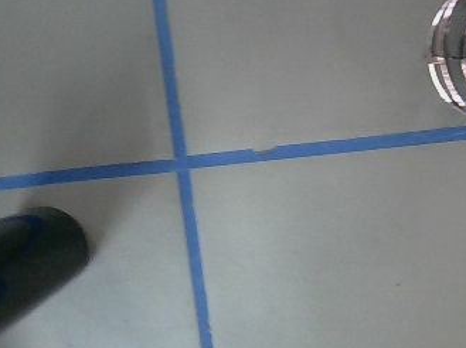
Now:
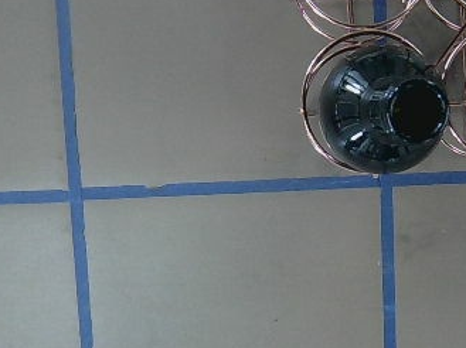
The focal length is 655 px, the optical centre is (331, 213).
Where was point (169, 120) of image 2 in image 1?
[274, 76]
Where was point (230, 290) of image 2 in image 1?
[348, 255]
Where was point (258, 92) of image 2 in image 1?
[370, 38]
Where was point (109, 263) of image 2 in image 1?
[221, 233]
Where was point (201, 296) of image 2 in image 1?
[319, 263]
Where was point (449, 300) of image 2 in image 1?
out of view
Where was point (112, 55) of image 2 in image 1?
[209, 8]
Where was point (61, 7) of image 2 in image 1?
out of view
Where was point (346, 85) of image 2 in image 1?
out of view
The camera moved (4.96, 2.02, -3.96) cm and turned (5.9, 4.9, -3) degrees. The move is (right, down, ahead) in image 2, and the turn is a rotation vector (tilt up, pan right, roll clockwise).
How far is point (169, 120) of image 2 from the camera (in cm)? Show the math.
Same point in image 1: (274, 76)
Lens distortion: small
With the camera's turn undone = (274, 76) rotated by (-5.9, -4.9, 3) degrees = (224, 140)
Disparity in x = 224 - 169 = 55 px
Pixels from centre = 224 - 331 = -107 px
Depth = (focal length * move right - pixels from centre * move ahead) / disparity = (655 * 4.96 - (-107) * (-3.96)) / 55 = (3248.8 - 423.72) / 55 = 2825.08 / 55 = 51.4 cm
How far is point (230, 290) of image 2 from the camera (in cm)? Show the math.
Same point in image 1: (348, 255)
Lens distortion: small
With the camera's turn undone = (348, 255) rotated by (-5.9, -4.9, 3) degrees = (288, 323)
Disparity in x = 288 - 230 = 58 px
Pixels from centre = 288 - 331 = -43 px
Depth = (focal length * move right - pixels from centre * move ahead) / disparity = (655 * 4.96 - (-43) * (-3.96)) / 58 = (3248.8 - 170.28) / 58 = 3078.52 / 58 = 53.1 cm
